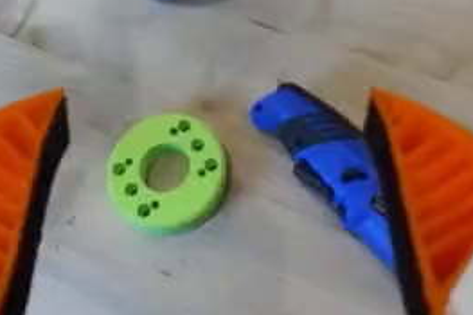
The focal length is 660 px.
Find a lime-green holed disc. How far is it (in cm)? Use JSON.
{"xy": [168, 211], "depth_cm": 45.9}
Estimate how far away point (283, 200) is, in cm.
46.6
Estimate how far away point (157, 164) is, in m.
0.492
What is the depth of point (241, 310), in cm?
43.5
